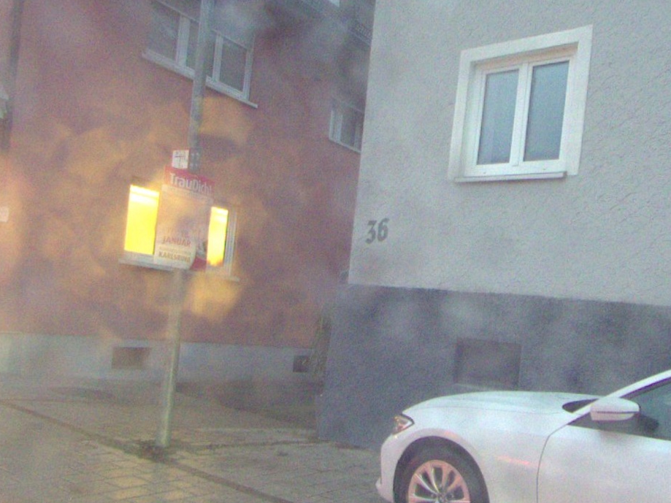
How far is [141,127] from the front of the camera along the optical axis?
472 inches

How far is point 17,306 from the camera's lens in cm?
1044

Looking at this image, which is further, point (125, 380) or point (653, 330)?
point (125, 380)

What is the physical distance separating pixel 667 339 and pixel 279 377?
10.1 m

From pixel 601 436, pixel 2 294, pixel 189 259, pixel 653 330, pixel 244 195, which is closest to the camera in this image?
pixel 601 436

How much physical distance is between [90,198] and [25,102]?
5.05 feet

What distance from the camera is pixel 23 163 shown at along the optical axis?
34.4ft

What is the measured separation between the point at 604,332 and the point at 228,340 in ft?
29.0

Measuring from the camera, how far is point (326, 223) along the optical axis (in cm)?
1567

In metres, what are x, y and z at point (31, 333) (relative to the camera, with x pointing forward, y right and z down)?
(10.58, -4.34, 1.15)

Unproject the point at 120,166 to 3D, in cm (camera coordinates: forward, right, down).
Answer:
(1170, -333, -124)

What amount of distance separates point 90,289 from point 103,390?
152 cm

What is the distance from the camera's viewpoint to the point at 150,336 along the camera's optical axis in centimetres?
1218

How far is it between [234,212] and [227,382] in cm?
306

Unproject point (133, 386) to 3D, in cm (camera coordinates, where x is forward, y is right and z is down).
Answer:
(1174, -325, 212)

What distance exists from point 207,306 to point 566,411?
9.94m

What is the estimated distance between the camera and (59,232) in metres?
10.9

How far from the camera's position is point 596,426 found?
12.0ft

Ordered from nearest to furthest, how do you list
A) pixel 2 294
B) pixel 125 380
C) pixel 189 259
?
pixel 189 259
pixel 2 294
pixel 125 380

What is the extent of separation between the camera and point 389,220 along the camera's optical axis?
7.67 meters

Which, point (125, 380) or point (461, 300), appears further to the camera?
point (125, 380)

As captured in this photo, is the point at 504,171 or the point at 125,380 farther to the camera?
the point at 125,380

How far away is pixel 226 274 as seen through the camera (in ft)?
44.6
